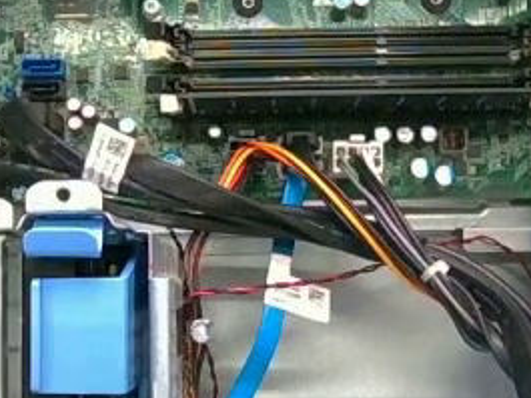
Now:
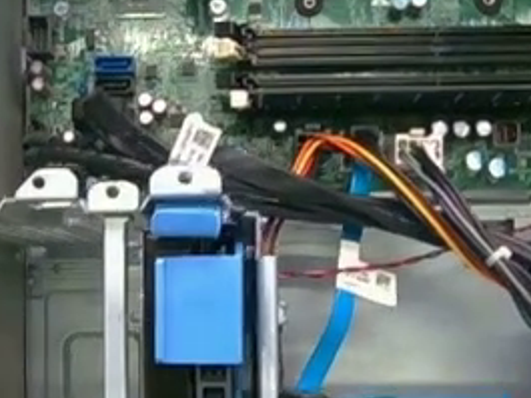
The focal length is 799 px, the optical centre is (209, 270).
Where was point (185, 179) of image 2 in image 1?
[64, 195]
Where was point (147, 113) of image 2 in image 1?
[76, 118]
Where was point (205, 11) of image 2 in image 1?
[139, 11]
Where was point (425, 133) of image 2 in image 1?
[366, 139]
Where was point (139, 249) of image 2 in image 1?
[19, 269]
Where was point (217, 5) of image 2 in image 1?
[151, 5]
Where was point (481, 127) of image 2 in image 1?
[427, 132]
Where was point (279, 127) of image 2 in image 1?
[214, 132]
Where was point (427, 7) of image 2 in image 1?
[372, 6]
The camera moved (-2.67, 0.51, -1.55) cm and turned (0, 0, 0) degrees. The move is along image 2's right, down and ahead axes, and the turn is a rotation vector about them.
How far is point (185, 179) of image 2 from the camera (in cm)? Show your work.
Same point in image 1: (64, 195)
Lens distortion: small
Without the rotation = (64, 195) rotated by (0, 0, 0) degrees = (64, 195)
Shift in x = 64 - 185 = -121 px
Pixels from centre = 64 - 209 = -145 px
Depth = (focal length * move right - pixels from centre * move ahead) / shift = (799 * (-2.67) - (-145) * (-1.55)) / (-121) = (-2133.33 - 224.75) / (-121) = -2358.08 / (-121) = 19.5 cm
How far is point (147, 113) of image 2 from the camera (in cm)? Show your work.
Same point in image 1: (76, 118)
Lens distortion: small
Without the rotation = (76, 118) rotated by (0, 0, 0) degrees = (76, 118)
Shift in x = 76 - 147 = -71 px
Pixels from centre = 76 - 209 = -133 px
Depth = (focal length * move right - pixels from centre * move ahead) / shift = (799 * (-2.67) - (-133) * (-1.55)) / (-71) = (-2133.33 - 206.15) / (-71) = -2339.48 / (-71) = 33.0 cm
